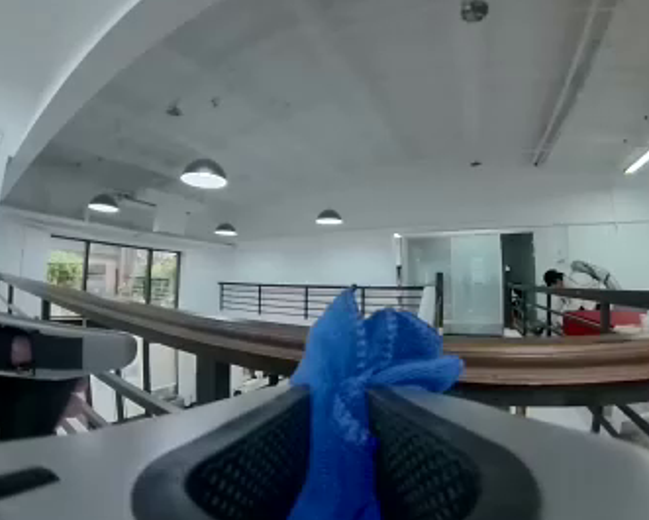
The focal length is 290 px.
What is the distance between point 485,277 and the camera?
706.7cm

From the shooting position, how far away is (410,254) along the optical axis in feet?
26.342

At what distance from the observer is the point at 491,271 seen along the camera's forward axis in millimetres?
7010

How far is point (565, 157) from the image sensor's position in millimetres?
4591

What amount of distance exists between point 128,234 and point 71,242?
4.344ft

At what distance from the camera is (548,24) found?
1992 millimetres

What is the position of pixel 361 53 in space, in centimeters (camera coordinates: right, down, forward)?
(41.6, -237.6, 293.7)

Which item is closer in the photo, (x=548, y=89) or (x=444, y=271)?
(x=548, y=89)

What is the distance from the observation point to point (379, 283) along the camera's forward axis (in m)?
7.042

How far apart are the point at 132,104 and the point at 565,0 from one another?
17.713 feet

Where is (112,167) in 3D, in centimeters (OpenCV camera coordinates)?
(-445.2, -185.8, 528.1)

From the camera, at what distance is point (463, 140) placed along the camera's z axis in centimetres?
479.4

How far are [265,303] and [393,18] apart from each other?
720.2cm

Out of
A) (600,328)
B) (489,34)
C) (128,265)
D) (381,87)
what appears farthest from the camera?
(128,265)

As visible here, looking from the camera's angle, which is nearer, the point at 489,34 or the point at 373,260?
the point at 489,34

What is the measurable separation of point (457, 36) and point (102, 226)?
274.23 inches

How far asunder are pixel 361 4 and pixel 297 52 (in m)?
0.969

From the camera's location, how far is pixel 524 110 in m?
3.599

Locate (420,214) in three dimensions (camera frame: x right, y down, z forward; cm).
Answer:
(212.5, -98.8, 626.3)

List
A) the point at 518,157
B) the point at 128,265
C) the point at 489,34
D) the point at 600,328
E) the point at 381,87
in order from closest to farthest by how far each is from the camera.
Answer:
the point at 600,328 → the point at 489,34 → the point at 381,87 → the point at 518,157 → the point at 128,265

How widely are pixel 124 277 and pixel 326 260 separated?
515.7 centimetres

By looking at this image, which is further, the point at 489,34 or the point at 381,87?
the point at 381,87

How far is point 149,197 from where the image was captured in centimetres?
531.2
